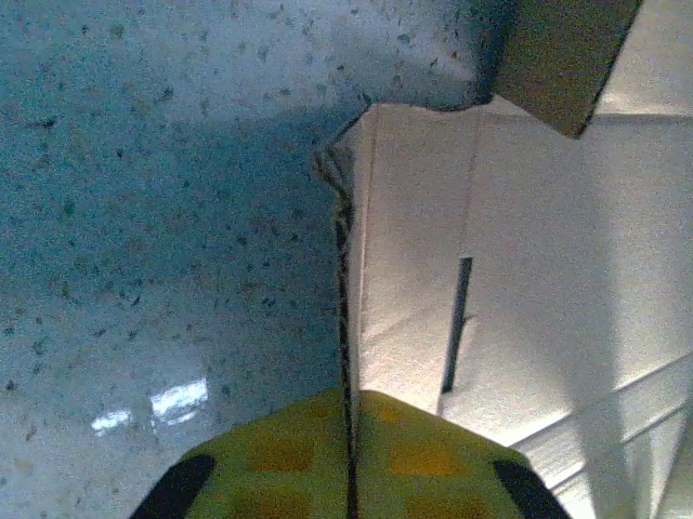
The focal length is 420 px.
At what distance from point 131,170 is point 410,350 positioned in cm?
10.6

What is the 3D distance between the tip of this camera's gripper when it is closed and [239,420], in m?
0.05

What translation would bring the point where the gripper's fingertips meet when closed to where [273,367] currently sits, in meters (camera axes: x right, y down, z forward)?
(-0.023, -0.001, 0.034)

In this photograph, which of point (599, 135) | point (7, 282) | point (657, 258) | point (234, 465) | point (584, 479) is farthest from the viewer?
point (584, 479)

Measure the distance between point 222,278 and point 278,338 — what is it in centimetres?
2.7

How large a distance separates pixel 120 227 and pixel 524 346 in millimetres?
168

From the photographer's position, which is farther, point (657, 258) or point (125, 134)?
point (657, 258)

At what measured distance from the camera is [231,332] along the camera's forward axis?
117 millimetres

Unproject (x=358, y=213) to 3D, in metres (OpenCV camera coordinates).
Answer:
(0.004, -0.013, 0.123)

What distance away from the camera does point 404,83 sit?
12.0 cm

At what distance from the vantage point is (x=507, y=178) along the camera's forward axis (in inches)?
5.86

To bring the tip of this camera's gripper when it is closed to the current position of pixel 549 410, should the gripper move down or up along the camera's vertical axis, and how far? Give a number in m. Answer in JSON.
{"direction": "down", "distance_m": 0.045}

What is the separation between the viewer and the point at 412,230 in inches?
5.29

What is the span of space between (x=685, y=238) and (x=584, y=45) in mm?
204

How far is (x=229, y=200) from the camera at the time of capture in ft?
0.35

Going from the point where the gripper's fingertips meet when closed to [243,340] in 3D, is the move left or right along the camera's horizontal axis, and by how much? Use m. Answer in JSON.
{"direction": "left", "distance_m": 0.031}

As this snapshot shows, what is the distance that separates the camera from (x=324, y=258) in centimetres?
12.5

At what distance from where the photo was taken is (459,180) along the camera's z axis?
0.14 m

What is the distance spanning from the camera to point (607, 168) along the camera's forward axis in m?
0.18

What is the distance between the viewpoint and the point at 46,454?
0.10 m

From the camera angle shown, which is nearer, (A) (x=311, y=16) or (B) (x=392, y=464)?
(B) (x=392, y=464)

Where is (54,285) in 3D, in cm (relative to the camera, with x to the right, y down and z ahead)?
(-6.5, 0.6, 9.3)

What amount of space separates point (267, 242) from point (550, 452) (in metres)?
0.21

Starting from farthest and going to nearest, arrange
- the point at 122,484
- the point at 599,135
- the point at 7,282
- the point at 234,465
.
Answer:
the point at 599,135 > the point at 122,484 > the point at 7,282 > the point at 234,465

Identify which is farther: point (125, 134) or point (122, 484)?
point (122, 484)

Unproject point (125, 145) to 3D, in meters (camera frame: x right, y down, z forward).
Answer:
(-0.048, -0.025, 0.091)
